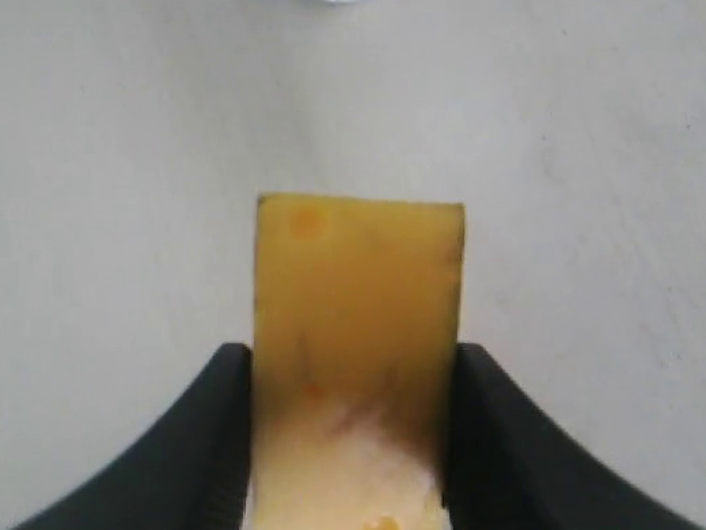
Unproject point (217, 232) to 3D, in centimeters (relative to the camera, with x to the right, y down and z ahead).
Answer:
(-3.9, -0.9, 19.6)

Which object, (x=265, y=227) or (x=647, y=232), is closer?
(x=265, y=227)

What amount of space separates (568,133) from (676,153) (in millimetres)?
29

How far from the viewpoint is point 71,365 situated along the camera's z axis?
0.189 meters

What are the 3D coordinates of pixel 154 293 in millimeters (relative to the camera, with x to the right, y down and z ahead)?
(-56, 8, 193)

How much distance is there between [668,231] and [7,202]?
0.193 m

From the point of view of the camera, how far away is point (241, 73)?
8.32 inches

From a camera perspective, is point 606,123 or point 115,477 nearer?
point 115,477

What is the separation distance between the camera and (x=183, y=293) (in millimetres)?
192

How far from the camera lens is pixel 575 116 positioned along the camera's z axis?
19.3 cm

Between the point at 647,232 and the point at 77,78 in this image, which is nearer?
the point at 647,232

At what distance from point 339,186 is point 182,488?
129 millimetres

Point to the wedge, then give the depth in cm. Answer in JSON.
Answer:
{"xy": [354, 309], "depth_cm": 9.9}

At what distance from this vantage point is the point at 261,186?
0.199 metres

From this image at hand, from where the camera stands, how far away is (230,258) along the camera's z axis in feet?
0.634

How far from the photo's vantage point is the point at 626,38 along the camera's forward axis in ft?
0.649

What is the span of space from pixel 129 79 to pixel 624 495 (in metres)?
0.193

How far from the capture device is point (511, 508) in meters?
0.081
